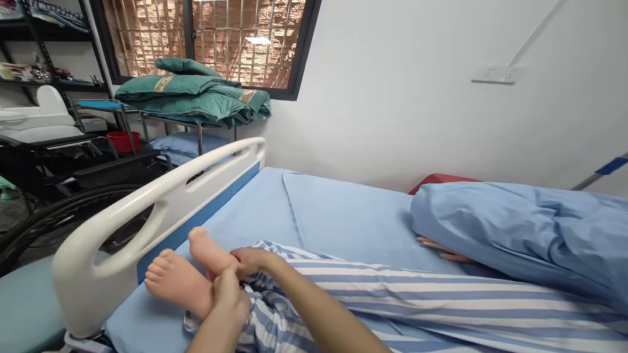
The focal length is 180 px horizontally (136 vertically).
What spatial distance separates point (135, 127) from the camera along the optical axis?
4.949ft

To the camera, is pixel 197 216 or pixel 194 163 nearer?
pixel 194 163

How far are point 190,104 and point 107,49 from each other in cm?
148.4

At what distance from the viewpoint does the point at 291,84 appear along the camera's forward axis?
117.6 centimetres

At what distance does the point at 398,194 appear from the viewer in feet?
3.464

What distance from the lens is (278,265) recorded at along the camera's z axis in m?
0.344

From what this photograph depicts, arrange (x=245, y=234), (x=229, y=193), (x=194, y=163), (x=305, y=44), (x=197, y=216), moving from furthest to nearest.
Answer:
1. (x=305, y=44)
2. (x=229, y=193)
3. (x=245, y=234)
4. (x=197, y=216)
5. (x=194, y=163)

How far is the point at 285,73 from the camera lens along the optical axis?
1836 millimetres

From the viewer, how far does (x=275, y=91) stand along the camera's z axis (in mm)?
1225

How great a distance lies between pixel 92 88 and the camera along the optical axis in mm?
1124

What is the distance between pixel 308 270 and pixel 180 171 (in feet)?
1.308

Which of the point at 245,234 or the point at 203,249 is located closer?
the point at 203,249

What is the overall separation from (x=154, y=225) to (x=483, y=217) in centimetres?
79.0

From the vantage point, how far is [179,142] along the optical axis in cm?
115.3

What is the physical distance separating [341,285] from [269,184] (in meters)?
0.542

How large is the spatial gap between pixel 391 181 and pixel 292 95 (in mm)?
1045

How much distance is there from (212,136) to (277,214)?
1.033 metres

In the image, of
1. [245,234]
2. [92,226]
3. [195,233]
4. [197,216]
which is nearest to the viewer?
[92,226]

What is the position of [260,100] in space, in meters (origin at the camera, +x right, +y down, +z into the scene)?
(-0.323, -0.623, 1.037)

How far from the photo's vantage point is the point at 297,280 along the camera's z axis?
31.9cm

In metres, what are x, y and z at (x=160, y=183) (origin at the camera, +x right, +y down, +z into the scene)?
(-0.300, 0.022, 0.296)

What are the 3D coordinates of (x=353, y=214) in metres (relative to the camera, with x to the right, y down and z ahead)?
(0.134, 0.184, 0.780)

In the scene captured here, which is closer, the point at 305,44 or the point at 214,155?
the point at 214,155
